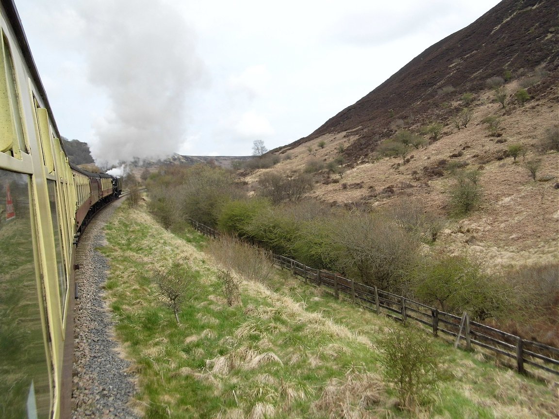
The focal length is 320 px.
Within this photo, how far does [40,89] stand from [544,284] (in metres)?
14.6

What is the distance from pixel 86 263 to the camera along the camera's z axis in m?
9.48

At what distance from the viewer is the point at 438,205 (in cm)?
2345

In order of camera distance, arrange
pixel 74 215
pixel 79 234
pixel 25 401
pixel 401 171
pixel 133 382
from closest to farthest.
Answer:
pixel 25 401 < pixel 133 382 < pixel 74 215 < pixel 79 234 < pixel 401 171

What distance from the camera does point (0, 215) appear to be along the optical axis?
1289 millimetres

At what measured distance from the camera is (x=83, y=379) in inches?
177

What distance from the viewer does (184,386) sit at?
16.6 feet

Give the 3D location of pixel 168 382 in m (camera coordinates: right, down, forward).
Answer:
(-1.73, 2.70, 5.02)

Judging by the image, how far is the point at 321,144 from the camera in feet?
199

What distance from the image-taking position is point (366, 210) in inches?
915

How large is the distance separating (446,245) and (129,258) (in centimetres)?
1665

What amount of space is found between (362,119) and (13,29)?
219ft

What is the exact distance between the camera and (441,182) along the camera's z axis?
27.1 meters

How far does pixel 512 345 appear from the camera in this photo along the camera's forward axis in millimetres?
8438

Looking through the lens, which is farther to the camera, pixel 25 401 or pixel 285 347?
pixel 285 347

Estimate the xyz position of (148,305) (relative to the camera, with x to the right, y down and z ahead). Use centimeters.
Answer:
(-325, 239, 799)

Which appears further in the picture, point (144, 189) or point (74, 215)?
point (144, 189)

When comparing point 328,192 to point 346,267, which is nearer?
point 346,267

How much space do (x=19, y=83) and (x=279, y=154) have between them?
7060cm

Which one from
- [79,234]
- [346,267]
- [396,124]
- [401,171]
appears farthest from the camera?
[396,124]

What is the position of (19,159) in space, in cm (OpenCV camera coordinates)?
(-136, -26, 169)

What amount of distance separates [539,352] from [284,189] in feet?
83.4

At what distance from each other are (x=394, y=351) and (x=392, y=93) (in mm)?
67250
